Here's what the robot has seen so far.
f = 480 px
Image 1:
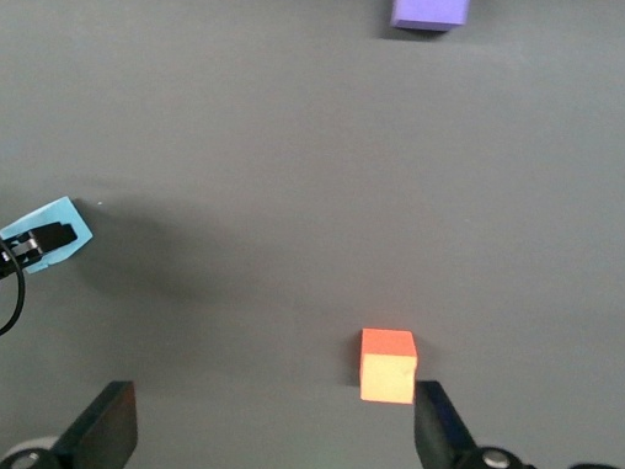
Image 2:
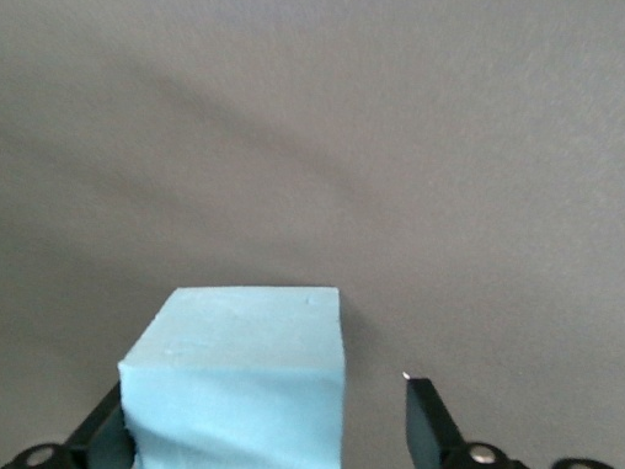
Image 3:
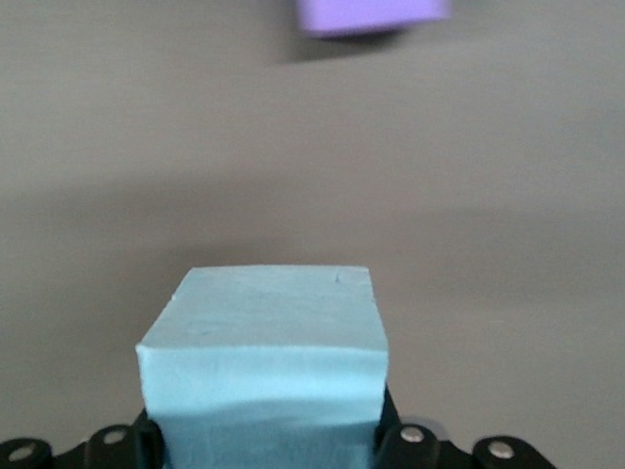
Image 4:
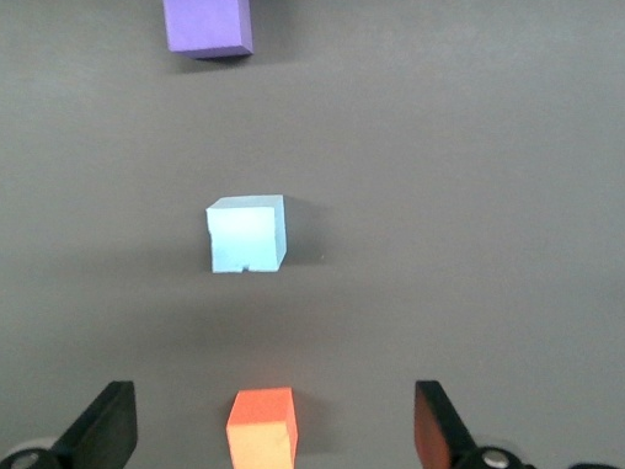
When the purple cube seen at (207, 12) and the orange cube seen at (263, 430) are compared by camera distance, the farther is the orange cube.
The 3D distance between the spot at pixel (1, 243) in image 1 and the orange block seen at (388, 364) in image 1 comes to 42.5 centimetres.
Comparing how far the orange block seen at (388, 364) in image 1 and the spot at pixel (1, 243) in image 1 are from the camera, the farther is the orange block seen at (388, 364) in image 1.
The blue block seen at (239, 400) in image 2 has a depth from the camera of 12.9 centimetres.
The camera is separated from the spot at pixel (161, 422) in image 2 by 13.0 centimetres.
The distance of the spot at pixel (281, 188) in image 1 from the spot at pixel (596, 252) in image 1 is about 37.0 centimetres.
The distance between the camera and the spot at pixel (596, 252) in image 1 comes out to 55.4 centimetres.
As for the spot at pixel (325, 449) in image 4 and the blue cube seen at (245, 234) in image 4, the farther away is the spot at pixel (325, 449) in image 4.
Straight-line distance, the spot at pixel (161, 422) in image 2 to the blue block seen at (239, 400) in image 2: 2.3 centimetres.
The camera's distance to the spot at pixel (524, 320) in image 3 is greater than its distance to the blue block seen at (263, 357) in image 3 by 23.3 centimetres.
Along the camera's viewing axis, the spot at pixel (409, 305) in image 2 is 18.0 centimetres out.
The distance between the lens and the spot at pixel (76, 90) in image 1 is 54.1 centimetres.
